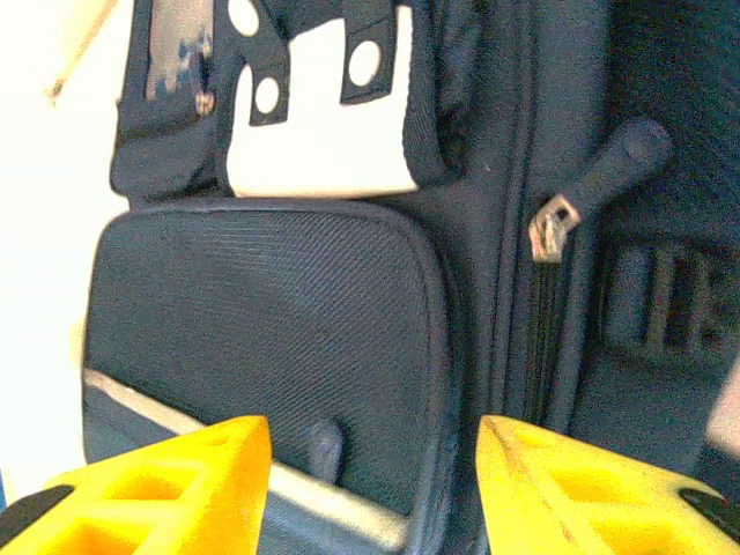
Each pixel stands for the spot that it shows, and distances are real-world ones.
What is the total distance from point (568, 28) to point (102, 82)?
0.594 meters

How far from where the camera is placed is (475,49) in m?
0.146

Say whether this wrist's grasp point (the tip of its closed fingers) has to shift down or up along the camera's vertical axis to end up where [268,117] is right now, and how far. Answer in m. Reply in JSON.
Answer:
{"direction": "up", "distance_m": 0.102}

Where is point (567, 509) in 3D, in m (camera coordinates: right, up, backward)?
(0.026, -0.030, -0.059)

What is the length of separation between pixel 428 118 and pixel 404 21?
1.32 inches

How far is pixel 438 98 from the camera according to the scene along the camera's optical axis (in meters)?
0.150

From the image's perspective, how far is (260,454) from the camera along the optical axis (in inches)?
3.43

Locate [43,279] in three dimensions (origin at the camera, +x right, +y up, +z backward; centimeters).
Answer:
(-48.7, -0.2, -67.6)

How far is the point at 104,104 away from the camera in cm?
55.7

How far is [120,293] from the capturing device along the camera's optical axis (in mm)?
292

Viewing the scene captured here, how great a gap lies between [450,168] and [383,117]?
0.029 m

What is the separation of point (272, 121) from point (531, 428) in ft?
0.528

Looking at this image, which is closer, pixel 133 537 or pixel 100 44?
pixel 133 537

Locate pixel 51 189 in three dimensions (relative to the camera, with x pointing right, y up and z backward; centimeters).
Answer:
(-49.0, 13.7, -69.7)

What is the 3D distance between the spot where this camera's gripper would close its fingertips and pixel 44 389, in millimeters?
751

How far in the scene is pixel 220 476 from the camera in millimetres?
67

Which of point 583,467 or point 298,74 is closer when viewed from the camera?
point 583,467

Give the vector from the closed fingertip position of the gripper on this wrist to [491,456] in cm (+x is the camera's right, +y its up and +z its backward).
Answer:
(2.1, 0.1, 1.1)

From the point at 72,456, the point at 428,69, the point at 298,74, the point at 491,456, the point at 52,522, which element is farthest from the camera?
the point at 72,456

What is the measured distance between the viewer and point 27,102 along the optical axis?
0.683 m

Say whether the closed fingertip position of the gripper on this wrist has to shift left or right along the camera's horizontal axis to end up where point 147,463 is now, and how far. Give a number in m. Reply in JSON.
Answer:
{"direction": "left", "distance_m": 0.036}

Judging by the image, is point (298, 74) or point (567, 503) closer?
point (567, 503)

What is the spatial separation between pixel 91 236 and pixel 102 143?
0.142m

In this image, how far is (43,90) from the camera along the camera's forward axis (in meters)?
0.692

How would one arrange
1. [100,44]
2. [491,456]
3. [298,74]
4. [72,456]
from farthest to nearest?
1. [72,456]
2. [100,44]
3. [298,74]
4. [491,456]

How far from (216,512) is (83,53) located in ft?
2.313

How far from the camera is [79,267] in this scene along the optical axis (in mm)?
711
